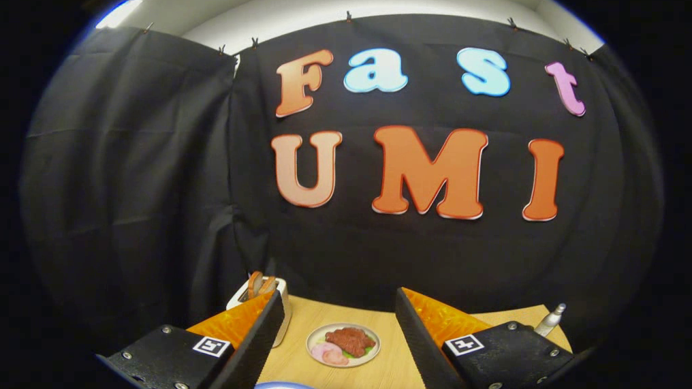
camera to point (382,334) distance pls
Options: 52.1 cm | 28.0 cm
52.1 cm
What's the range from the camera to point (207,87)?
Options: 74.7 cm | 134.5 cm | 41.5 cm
74.7 cm
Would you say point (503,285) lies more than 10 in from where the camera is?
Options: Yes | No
Yes
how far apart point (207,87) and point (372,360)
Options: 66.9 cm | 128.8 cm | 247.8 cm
128.8 cm
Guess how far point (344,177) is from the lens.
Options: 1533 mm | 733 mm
733 mm
